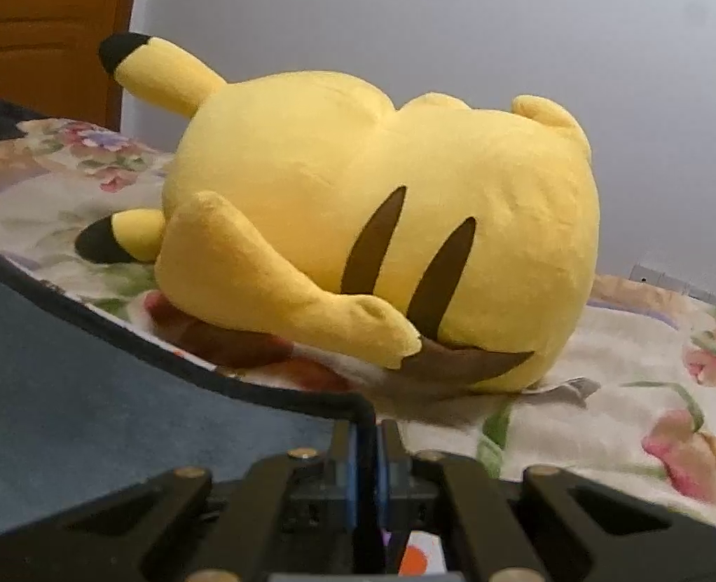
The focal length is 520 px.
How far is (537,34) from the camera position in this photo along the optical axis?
1.178 m

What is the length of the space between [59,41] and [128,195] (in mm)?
1122

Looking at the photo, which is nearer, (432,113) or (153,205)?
(432,113)

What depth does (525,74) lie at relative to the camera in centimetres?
122.8

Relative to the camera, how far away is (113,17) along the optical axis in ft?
4.803

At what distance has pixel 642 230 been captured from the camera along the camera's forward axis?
1250 mm

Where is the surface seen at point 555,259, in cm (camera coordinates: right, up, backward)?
(13.3, 2.2, -33.4)

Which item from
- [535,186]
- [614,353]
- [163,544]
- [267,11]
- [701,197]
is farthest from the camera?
[267,11]

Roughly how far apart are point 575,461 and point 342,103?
0.334 metres

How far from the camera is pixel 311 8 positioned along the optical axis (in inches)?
53.56

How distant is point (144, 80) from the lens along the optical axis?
432 mm

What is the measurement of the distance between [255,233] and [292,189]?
67mm

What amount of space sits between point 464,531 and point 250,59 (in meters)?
1.646

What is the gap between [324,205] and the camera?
0.380m

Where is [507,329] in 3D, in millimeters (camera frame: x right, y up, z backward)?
(104, -26, -350)

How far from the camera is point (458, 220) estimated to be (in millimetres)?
348

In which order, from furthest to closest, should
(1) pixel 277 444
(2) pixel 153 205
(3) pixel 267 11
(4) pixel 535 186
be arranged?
(3) pixel 267 11
(2) pixel 153 205
(4) pixel 535 186
(1) pixel 277 444

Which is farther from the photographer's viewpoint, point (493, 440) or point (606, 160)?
point (606, 160)

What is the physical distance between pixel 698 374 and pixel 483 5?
110.6 cm

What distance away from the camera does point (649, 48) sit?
107.8 cm

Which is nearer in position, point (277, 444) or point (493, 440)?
point (277, 444)

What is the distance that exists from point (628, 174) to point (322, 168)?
3.727 ft

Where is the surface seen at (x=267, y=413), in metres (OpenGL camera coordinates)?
(-0.030, -0.040, -0.166)
